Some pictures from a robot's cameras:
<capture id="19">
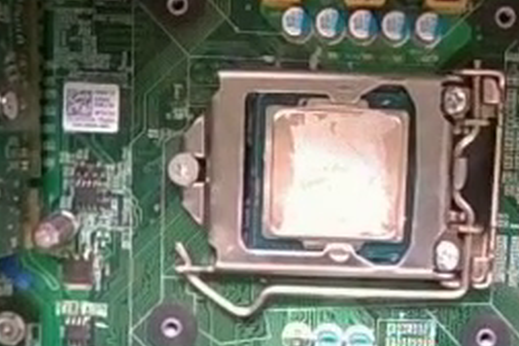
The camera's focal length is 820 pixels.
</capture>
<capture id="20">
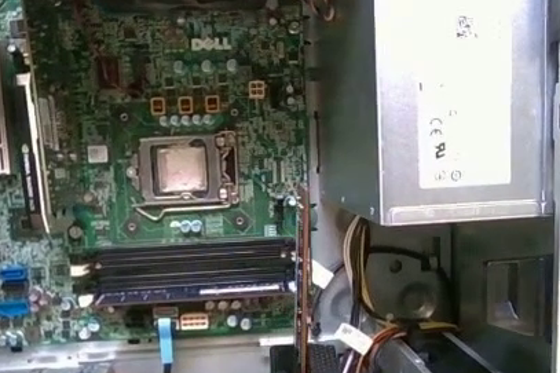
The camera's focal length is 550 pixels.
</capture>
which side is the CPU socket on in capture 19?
Right.
